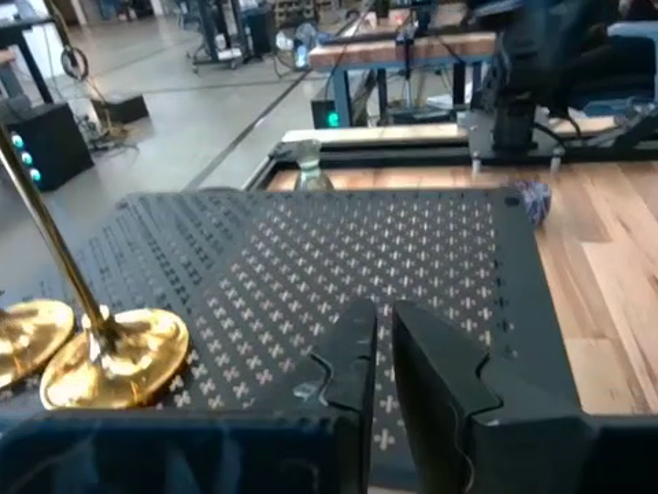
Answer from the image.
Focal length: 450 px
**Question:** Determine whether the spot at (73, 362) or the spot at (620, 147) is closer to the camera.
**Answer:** The spot at (73, 362) is closer.

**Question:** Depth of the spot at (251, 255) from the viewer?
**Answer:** It's 10.7 inches away.

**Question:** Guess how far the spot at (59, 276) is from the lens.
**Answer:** About 11.1 inches from the camera.

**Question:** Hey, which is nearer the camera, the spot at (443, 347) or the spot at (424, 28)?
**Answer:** It's the spot at (443, 347).

